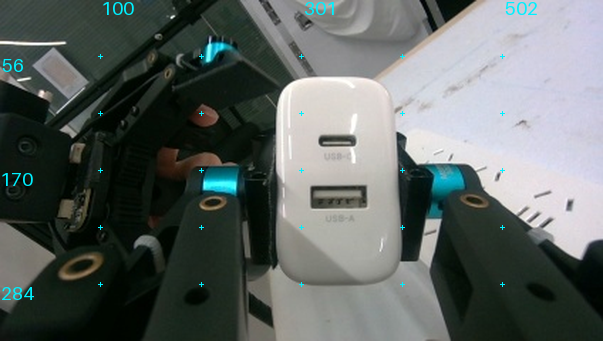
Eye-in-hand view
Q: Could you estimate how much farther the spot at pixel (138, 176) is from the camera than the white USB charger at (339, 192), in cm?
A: The depth of the spot at pixel (138, 176) exceeds that of the white USB charger at (339, 192) by 6.4 centimeters.
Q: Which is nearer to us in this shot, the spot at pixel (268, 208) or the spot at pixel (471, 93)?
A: Of the spot at pixel (268, 208) and the spot at pixel (471, 93), the shallower in depth is the spot at pixel (268, 208).
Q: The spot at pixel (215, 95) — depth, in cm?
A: The distance between the lens and the spot at pixel (215, 95) is 13.4 centimeters.
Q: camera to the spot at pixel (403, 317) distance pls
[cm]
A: The distance between the lens and the spot at pixel (403, 317) is 18.8 centimeters.
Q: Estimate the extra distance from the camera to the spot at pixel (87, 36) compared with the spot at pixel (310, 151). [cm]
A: Depth-wise, the spot at pixel (87, 36) exceeds the spot at pixel (310, 151) by 181.2 centimeters.
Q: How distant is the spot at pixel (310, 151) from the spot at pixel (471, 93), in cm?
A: The spot at pixel (471, 93) and the spot at pixel (310, 151) sit about 30.7 centimeters from each other.
